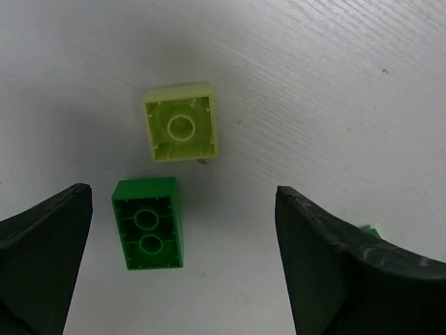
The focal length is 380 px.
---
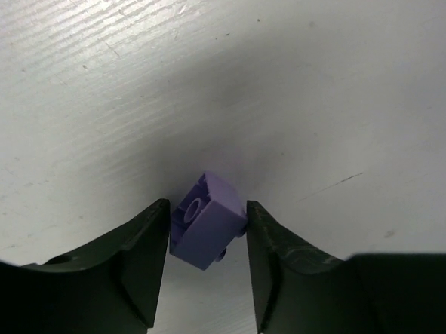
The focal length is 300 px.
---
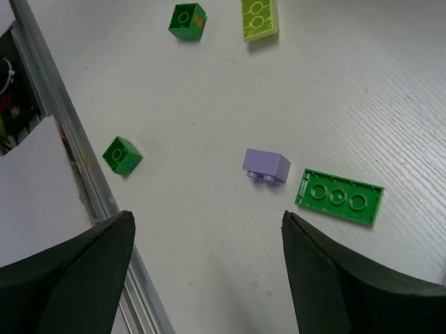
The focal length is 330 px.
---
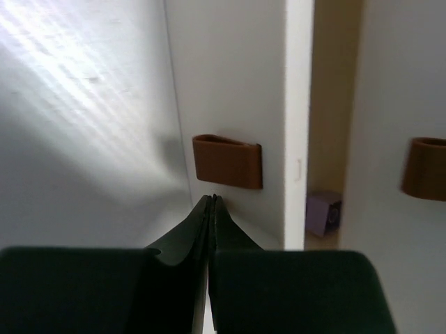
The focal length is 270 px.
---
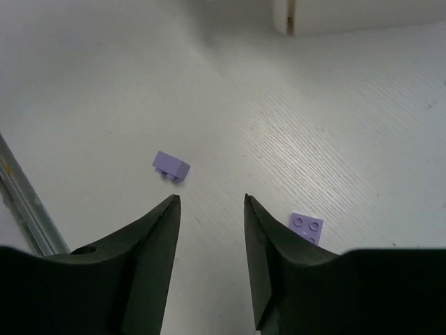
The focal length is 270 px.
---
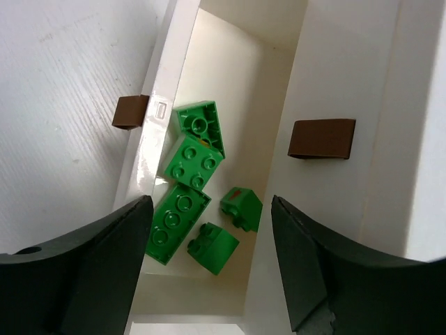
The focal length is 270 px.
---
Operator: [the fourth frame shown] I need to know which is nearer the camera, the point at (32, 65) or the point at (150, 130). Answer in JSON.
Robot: {"value": "point at (32, 65)"}
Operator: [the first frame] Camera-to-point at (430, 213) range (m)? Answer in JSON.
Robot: {"value_m": 0.224}
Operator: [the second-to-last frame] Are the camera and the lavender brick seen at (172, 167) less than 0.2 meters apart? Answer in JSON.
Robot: {"value": false}
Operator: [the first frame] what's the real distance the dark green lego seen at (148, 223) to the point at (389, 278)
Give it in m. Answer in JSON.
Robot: {"value_m": 0.154}
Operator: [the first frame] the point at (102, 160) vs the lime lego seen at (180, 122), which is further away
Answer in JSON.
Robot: {"value": "point at (102, 160)"}
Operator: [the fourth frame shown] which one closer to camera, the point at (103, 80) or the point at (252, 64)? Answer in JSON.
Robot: {"value": "point at (252, 64)"}
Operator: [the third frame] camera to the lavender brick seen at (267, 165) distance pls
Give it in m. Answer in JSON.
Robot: {"value_m": 0.276}
